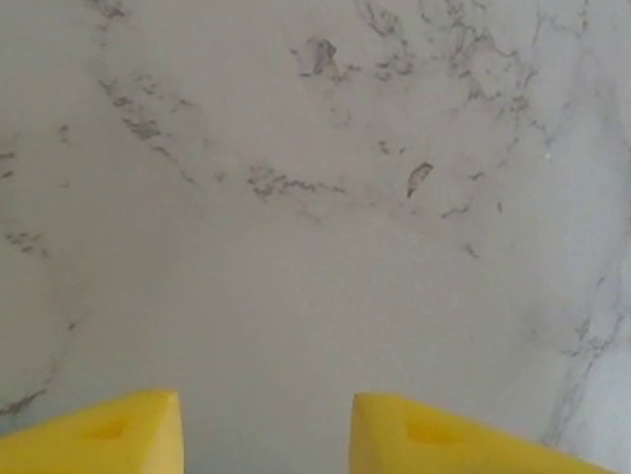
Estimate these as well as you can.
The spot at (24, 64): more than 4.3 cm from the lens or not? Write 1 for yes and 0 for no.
1
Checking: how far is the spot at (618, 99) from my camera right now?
Roughly 33.2 cm.
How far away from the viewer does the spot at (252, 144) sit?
Roughly 14.0 cm.
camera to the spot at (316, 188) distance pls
Roughly 15.6 cm.
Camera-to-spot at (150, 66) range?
Roughly 12.0 cm.
